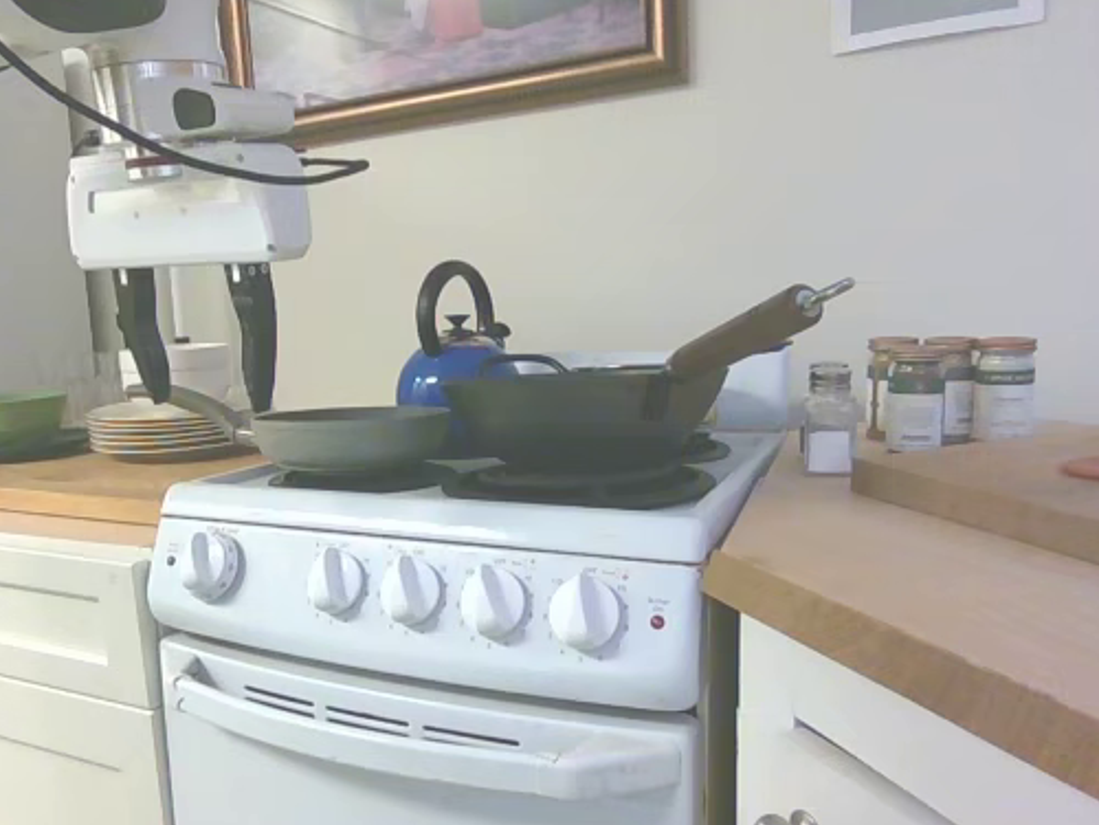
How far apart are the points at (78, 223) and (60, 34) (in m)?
0.172
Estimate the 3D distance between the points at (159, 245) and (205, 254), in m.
0.042
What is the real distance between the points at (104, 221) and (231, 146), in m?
0.140
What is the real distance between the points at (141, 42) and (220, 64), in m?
0.059
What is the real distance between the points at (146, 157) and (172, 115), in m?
0.041
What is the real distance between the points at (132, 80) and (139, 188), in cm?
7.6
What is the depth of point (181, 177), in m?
0.567
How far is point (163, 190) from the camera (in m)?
0.578
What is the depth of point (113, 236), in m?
0.610
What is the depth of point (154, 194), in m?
0.583
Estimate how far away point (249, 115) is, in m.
0.525
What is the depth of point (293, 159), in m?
0.549
